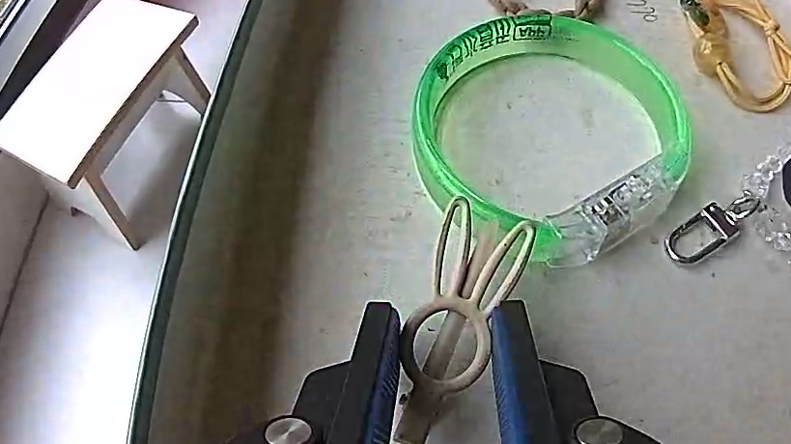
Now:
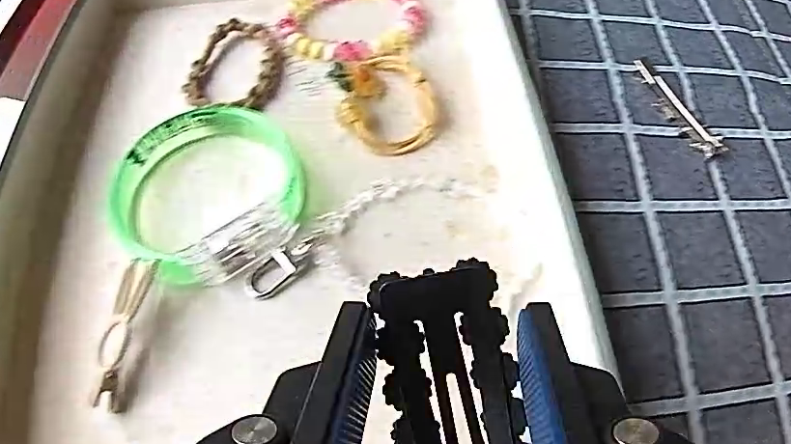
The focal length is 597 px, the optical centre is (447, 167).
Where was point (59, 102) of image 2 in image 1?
out of view
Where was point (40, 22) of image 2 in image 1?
out of view
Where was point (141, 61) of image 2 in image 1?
out of view
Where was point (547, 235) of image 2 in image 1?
out of view
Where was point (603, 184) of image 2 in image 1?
out of view
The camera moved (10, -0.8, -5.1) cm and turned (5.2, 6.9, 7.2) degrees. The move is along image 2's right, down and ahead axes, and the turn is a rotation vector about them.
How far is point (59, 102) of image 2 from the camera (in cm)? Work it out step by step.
Same point in image 1: out of view, so can't triangulate
Depth by eye: about 22.8 cm
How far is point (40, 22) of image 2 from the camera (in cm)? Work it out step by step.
Same point in image 1: out of view, so can't triangulate
Depth by eye: about 97.6 cm
